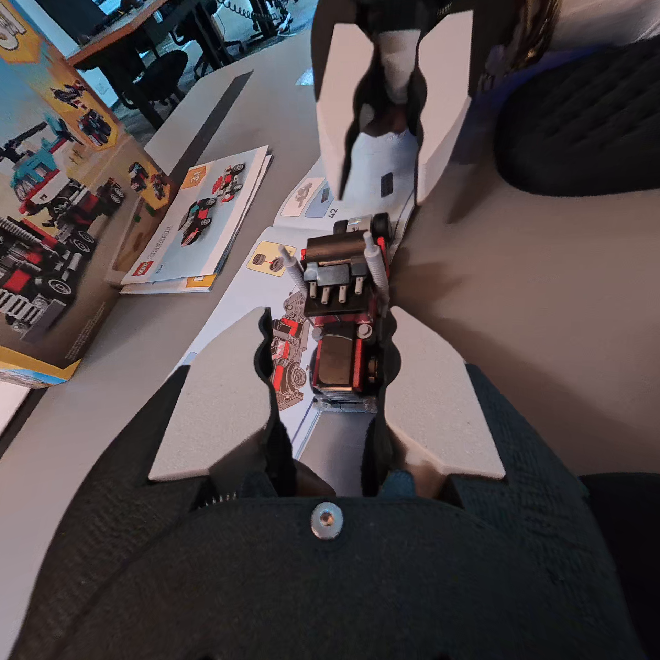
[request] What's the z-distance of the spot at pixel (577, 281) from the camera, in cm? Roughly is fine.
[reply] approx. 15 cm
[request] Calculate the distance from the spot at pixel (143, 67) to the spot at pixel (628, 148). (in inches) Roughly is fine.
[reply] approx. 128 in
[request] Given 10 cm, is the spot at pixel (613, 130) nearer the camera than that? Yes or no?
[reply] no
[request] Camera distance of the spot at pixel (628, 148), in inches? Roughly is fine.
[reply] approx. 6 in
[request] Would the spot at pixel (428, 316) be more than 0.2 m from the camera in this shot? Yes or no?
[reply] no
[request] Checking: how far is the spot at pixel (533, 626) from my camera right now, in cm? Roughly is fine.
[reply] approx. 4 cm
